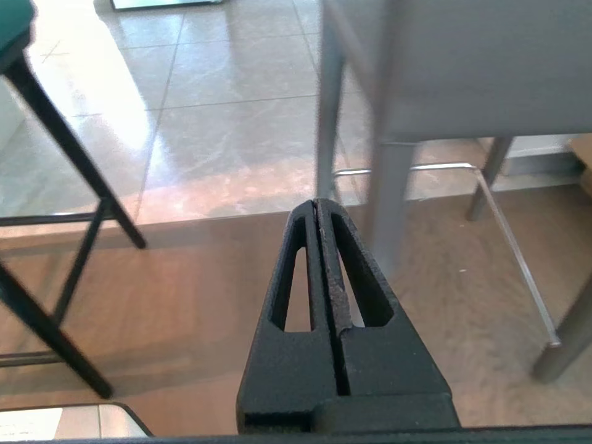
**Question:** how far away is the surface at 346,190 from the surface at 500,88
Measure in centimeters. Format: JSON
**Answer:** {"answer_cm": 77.0}

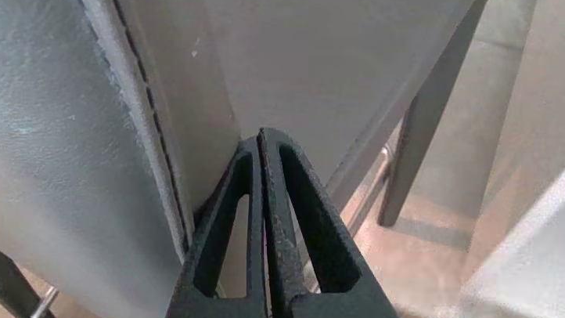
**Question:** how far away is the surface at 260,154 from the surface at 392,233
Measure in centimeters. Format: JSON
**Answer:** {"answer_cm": 74.6}

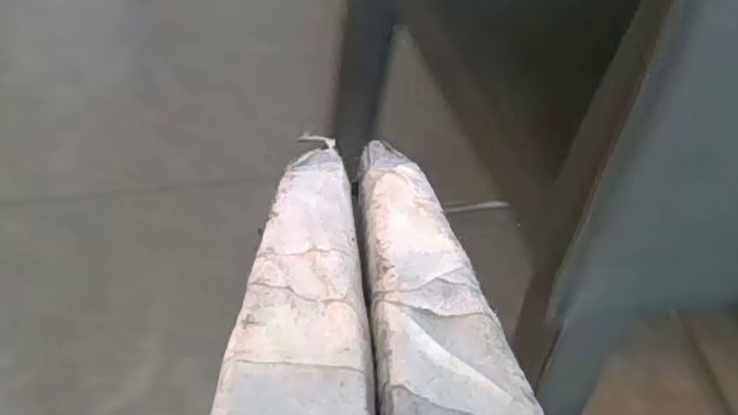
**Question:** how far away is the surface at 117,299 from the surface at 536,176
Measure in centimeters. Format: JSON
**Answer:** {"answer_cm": 71.5}

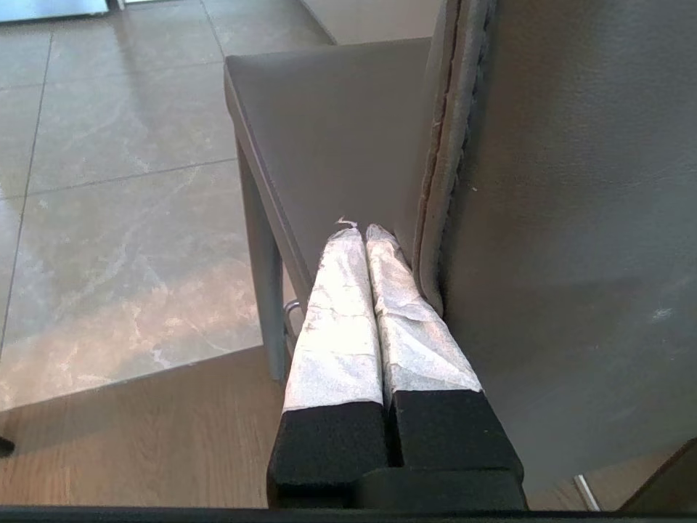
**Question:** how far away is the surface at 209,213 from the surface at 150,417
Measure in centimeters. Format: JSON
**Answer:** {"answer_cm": 52.1}

